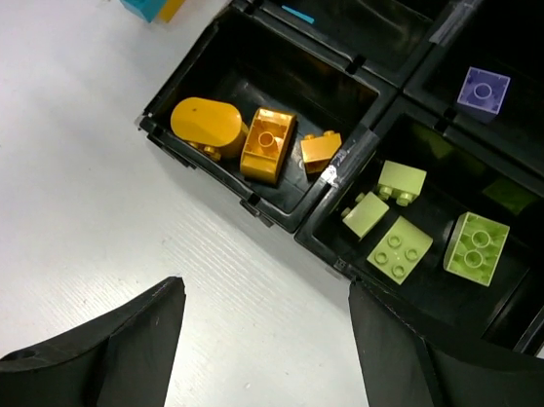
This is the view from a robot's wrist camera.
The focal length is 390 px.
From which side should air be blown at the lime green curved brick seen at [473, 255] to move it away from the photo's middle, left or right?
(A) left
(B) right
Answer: A
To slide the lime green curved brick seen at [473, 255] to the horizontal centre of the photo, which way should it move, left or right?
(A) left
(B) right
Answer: A
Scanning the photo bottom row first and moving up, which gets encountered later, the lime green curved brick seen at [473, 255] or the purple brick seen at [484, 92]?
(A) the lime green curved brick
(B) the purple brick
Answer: B
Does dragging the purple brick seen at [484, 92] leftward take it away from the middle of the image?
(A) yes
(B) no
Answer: B
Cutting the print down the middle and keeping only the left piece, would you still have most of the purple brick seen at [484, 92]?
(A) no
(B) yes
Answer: A
